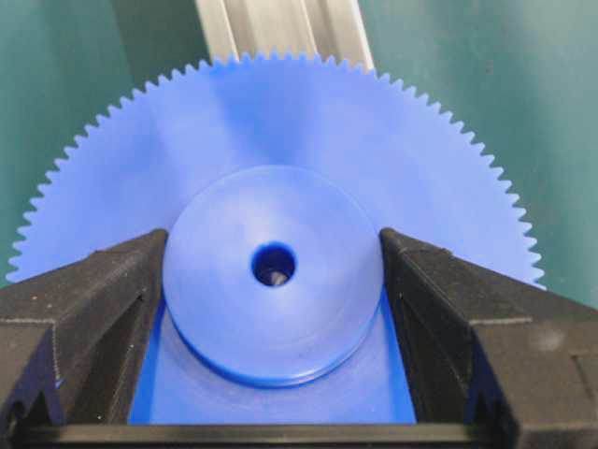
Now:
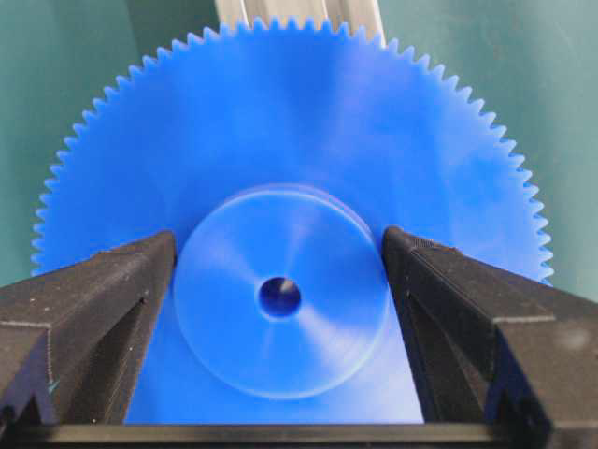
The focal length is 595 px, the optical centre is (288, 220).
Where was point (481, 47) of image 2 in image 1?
[472, 62]
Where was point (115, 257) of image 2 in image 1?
on the gripper
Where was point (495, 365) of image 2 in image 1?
on the gripper
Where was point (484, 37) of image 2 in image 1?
[474, 52]
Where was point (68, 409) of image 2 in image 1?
on the gripper
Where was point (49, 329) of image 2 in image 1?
on the gripper
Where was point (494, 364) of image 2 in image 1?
on the gripper
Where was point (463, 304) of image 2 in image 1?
on the gripper
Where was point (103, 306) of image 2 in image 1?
on the gripper
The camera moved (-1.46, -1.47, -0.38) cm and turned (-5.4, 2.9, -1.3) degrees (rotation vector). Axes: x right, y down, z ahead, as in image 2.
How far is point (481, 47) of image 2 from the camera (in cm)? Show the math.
In image 1: (472, 62)
Lens distortion: small
Without the rotation = (472, 62) rotated by (5.4, -2.9, 1.3) degrees = (449, 7)
Parallax in y = 7 − 47 = -40 px
Pixels from centre = 7 − 220 = -213 px
Depth = (focal length × move down − pixels from centre × move ahead) ÷ parallax = (595 × (-1.47) − (-213) × (-0.38)) ÷ (-40) = (-874.65 − 80.94) ÷ (-40) = -955.59 ÷ (-40) = 23.9 cm
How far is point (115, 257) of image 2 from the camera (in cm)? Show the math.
In image 1: it moves with the camera, so can't triangulate
Depth ≈ 13.6 cm
